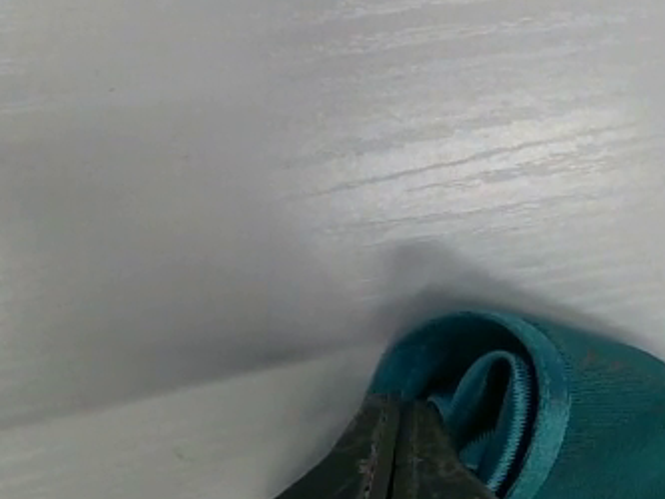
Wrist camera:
Question: To get my fingers lined up with the gathered napkin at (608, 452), which way and how far do I move sideways (centimetres)? Reply in plain English.
Answer: The side-to-side move that centers the gripper on the gathered napkin is 4.4 centimeters right.

Question: Estimate the camera's range to the gathered napkin. Measure in centimetres. Reply in plain English.
Answer: The camera's distance to the gathered napkin comes out to 17.1 centimeters.

